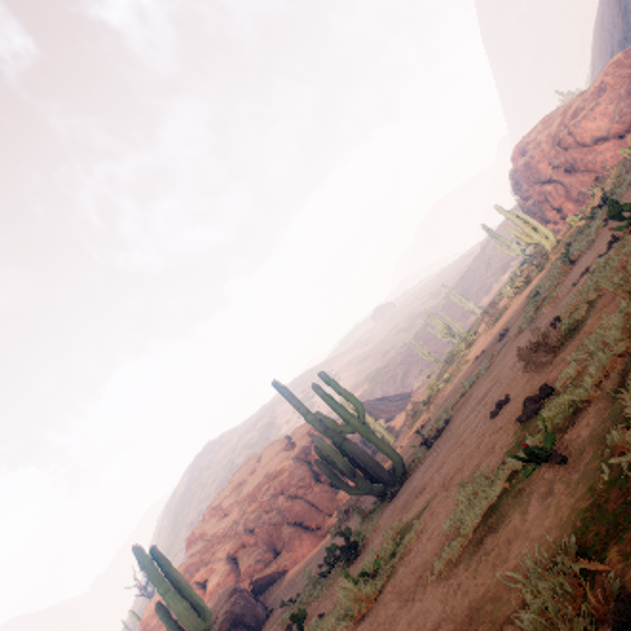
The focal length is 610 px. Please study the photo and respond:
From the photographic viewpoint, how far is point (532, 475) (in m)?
5.93

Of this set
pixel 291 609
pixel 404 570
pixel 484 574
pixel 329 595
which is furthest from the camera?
pixel 291 609

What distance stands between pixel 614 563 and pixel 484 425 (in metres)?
7.22

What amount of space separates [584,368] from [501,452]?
1.41 metres

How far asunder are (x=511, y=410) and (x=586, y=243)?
8192 millimetres

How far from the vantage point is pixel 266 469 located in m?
28.8

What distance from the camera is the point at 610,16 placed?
66.6m

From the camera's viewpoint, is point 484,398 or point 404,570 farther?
point 484,398

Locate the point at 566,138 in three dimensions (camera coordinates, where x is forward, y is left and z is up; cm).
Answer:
(3303, -1312, 961)

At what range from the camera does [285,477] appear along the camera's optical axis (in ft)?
89.3

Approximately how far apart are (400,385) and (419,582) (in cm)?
6609

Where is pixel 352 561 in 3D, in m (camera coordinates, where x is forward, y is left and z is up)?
(13.12, -0.62, -4.66)

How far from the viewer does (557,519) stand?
4.64 metres

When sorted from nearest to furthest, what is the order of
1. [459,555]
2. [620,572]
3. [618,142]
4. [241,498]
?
1. [620,572]
2. [459,555]
3. [241,498]
4. [618,142]

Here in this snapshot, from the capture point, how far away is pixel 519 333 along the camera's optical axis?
16.2 m

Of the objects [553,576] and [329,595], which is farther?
[329,595]

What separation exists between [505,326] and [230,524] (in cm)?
1494

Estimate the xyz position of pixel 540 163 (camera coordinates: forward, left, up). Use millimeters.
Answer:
(35024, -12390, 8787)

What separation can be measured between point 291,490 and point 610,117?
23.7 m

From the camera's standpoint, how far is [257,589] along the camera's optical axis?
24.7 metres

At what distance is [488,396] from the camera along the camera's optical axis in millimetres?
12703

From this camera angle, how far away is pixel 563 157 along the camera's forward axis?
3359 cm

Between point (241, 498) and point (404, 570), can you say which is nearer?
point (404, 570)
